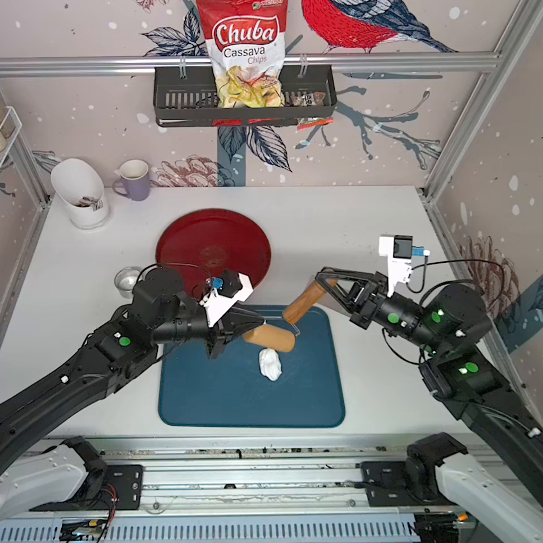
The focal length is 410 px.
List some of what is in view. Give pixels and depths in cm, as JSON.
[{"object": "teal plastic tray", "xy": [283, 368], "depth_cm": 87.7}, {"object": "round red tray", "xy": [199, 245], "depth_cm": 111.2}]
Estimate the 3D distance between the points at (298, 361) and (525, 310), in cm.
52.2
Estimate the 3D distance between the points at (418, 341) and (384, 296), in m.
0.088
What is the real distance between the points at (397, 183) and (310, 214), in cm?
30.8
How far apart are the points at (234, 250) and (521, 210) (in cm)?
67.3
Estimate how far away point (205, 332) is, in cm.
63.7
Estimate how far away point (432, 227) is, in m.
1.164
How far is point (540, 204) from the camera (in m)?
0.884
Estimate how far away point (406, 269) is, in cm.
61.7
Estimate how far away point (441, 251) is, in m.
1.099
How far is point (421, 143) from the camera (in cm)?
119.0
